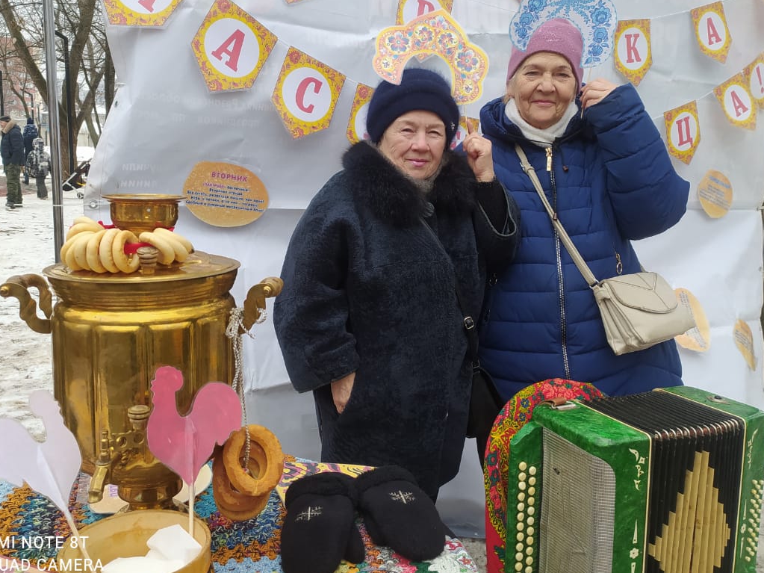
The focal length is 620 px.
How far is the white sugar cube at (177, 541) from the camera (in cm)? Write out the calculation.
Endpoints: (146, 545), (201, 545)
Real size ~ 7.0 cm
Size in pixels = 201 - 146 = 55 px
Distance from the camera = focal length * real size / size in pixels = 620 * 7.0 / 55 = 78.9 cm
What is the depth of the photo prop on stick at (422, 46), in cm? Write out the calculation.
Endpoints: (372, 61), (488, 61)
Real size ~ 34.8 cm
Size in pixels = 488 - 372 = 116 px
Distance from the camera = focal length * real size / size in pixels = 620 * 34.8 / 116 = 186.0 cm
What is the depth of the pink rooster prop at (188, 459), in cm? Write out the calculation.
Endpoints: (242, 409), (188, 532)
Real size ~ 18.2 cm
Size in pixels = sqrt((242 - 188)**2 + (532 - 409)**2) = 134 px
Distance from the camera = focal length * real size / size in pixels = 620 * 18.2 / 134 = 84.2 cm
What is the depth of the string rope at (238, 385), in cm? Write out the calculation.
Endpoints: (264, 310), (245, 471)
Real size ~ 27.0 cm
Size in pixels = sqrt((264 - 245)**2 + (471 - 310)**2) = 162 px
Distance from the camera = focal length * real size / size in pixels = 620 * 27.0 / 162 = 103.3 cm
